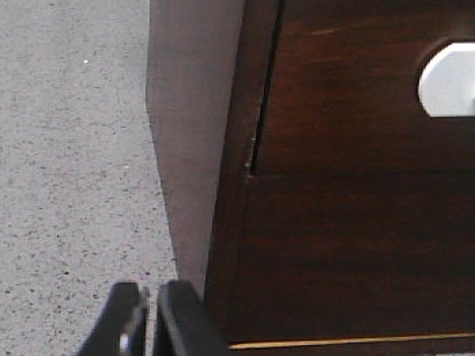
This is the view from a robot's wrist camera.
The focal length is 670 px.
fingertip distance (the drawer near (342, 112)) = 156 mm
